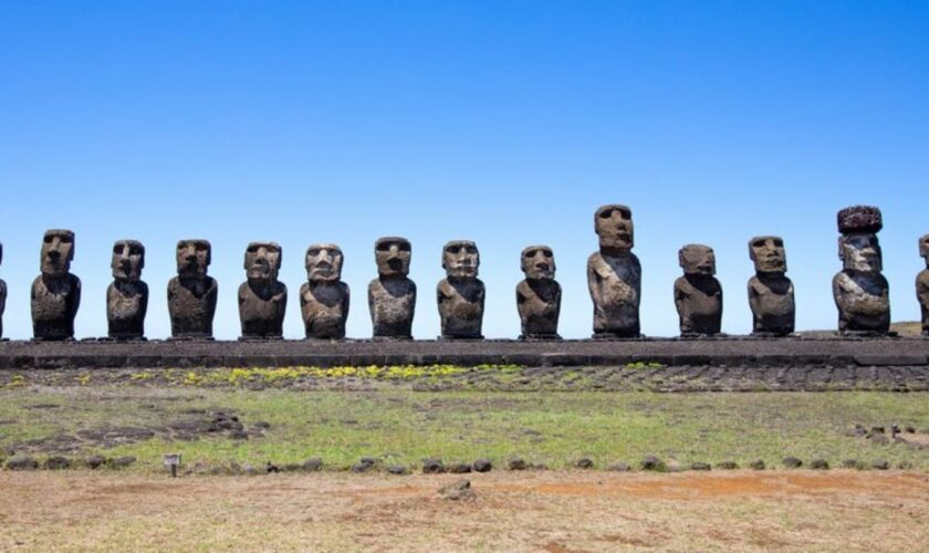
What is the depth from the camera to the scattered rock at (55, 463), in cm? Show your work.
Opposite edges: (42, 464), (71, 462)
Actual span parallel to the image plane: about 24.4 cm
Span in the image = sqrt((71 - 42)^2 + (464 - 462)^2) = 29 px
Focal length: about 1040 px
Depth = focal length * actual span / span in the image = 1040 * 24.4 / 29 = 875.0 cm
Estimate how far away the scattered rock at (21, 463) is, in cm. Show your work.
Opposite edges: (4, 463), (38, 463)
Actual span parallel to the image plane: about 29.3 cm
Span in the image = 38 - 4 = 34 px
Depth = focal length * actual span / span in the image = 1040 * 29.3 / 34 = 896.2 cm
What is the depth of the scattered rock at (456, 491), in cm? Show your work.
Opposite edges: (440, 497), (472, 487)
Actual span parallel to the image plane: about 24.4 cm
Span in the image = sqrt((472 - 440)^2 + (497 - 487)^2) = 34 px
Depth = focal length * actual span / span in the image = 1040 * 24.4 / 34 = 746.4 cm
